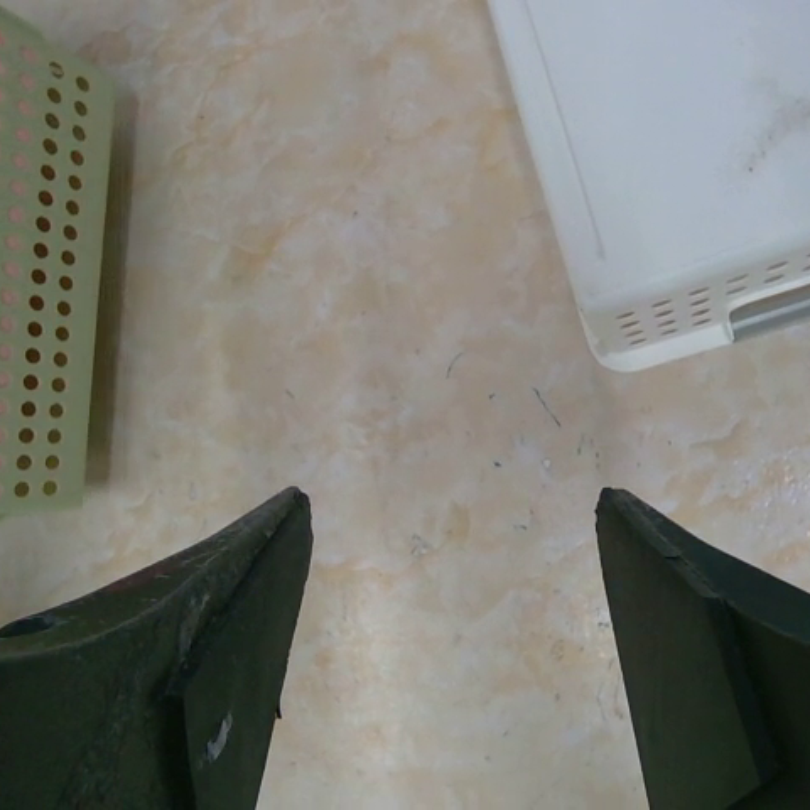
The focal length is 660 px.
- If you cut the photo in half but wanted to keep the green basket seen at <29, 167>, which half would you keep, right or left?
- left
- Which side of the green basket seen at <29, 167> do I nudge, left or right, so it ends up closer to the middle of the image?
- left
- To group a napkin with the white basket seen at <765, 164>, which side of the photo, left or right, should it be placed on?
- right
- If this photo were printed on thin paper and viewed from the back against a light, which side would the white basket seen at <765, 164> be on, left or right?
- left
